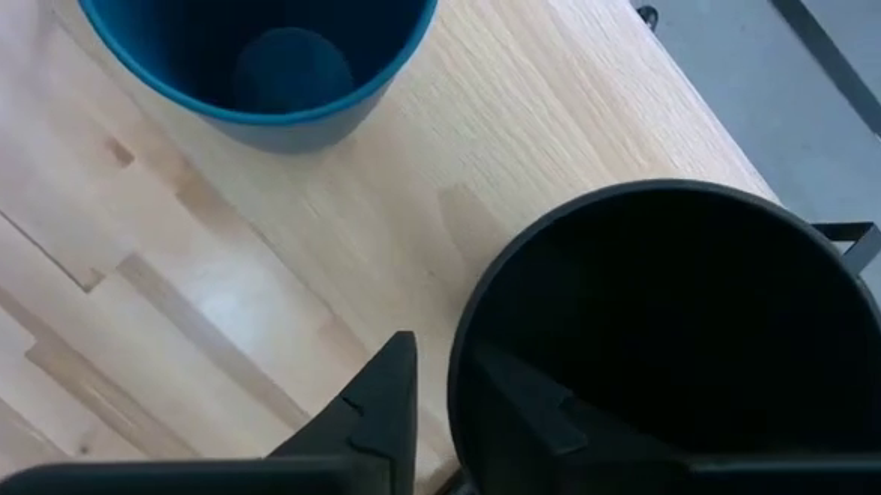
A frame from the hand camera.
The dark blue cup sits 8 inches from the camera.
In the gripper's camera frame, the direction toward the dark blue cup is up.
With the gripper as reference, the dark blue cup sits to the left.
